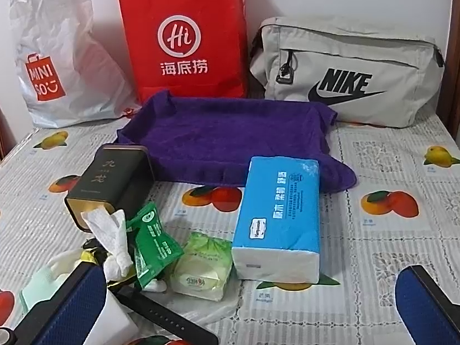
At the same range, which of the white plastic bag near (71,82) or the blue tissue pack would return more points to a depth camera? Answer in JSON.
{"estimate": "the white plastic bag"}

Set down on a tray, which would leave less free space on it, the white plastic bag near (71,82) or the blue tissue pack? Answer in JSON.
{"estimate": "the white plastic bag"}

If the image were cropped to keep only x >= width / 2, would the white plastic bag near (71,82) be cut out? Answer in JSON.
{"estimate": "yes"}

